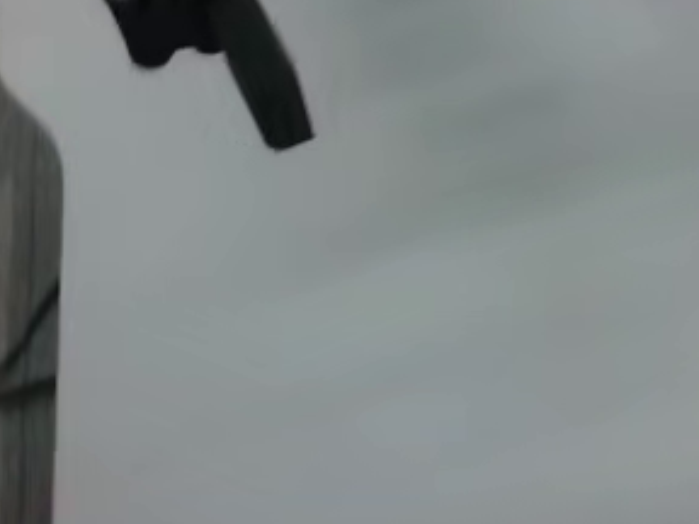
What is the distance between the camera and the surface at (554,195)? (Unit: m) Round it. Return JSON. -> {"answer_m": 0.36}
What is the distance between the camera and the surface at (447,93)? (Unit: m) Round it. Return JSON. -> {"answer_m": 0.39}
What is the distance between the camera and the surface at (277,173)? (Unit: m) Round it. Return JSON. -> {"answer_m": 0.39}
What is the distance between the camera and the surface at (607,408)? (Unit: m) Round it. Return JSON. -> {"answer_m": 0.32}
What is the distance between the camera and the surface at (98,515)? (Unit: m) Round it. Return JSON. -> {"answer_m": 0.35}
What is the distance between the camera and the surface at (649,66)? (Unit: m) Round it. Return JSON. -> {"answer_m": 0.37}
